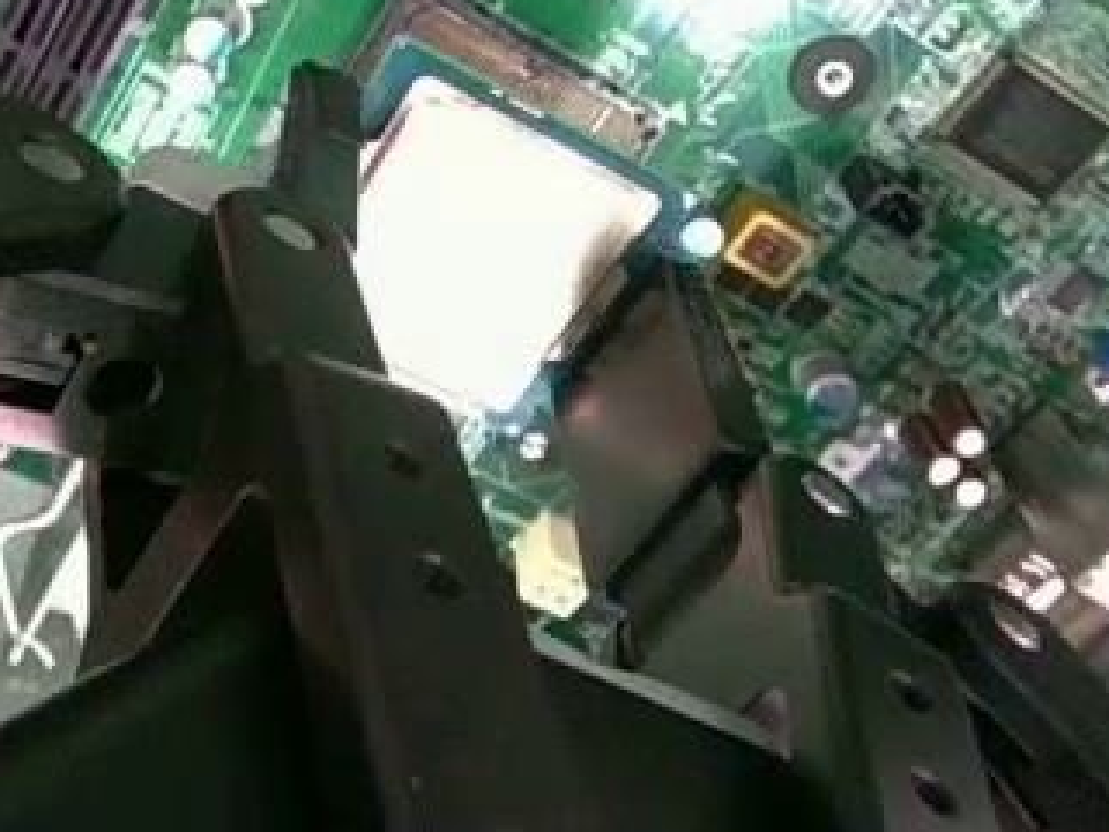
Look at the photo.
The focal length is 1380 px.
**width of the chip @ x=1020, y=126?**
Around 0.015 m.

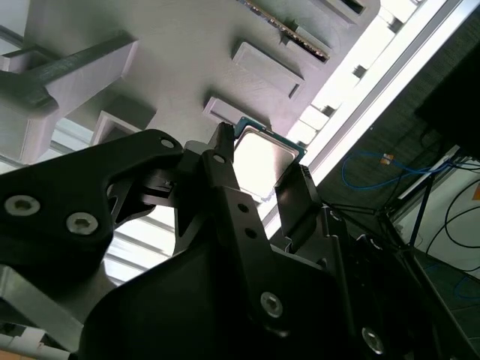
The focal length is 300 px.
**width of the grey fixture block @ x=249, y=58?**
Around 0.016 m.

